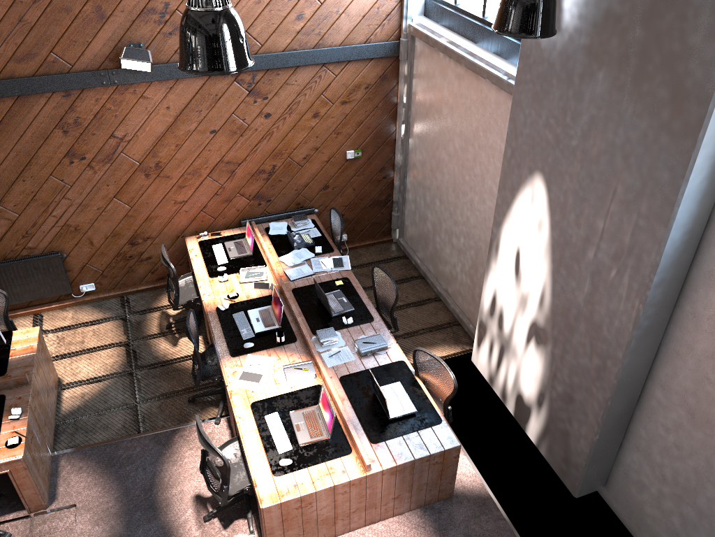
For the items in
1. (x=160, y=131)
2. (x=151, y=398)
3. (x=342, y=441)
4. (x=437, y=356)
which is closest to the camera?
(x=342, y=441)

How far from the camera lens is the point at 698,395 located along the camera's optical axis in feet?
14.4

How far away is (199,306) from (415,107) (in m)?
3.63

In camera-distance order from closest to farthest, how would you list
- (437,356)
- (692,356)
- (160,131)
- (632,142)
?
(632,142)
(692,356)
(437,356)
(160,131)

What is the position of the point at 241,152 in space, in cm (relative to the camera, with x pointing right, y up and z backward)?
(-143, 143, -764)

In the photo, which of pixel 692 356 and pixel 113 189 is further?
pixel 113 189

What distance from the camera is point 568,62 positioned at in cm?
449

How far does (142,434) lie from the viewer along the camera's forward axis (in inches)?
245

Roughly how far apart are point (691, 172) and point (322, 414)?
11.3ft

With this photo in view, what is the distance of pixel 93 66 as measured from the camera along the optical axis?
6.52 metres

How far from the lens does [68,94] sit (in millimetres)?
6582

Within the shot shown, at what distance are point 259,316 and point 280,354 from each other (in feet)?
1.93

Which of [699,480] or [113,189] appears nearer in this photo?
[699,480]

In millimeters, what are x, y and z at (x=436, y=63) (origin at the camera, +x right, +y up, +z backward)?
(902, 2332, -7047)

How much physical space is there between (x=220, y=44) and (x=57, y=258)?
5.00 metres

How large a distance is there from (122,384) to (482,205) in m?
4.39

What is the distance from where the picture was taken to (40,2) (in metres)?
6.04

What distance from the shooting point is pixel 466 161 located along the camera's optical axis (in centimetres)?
686

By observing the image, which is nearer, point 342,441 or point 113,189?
point 342,441

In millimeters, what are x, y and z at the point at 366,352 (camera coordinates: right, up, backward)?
(86, -824, -6112)

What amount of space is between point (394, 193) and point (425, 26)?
239 cm

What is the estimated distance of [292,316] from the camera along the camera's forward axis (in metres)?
6.62

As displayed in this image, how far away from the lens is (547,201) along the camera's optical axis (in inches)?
199
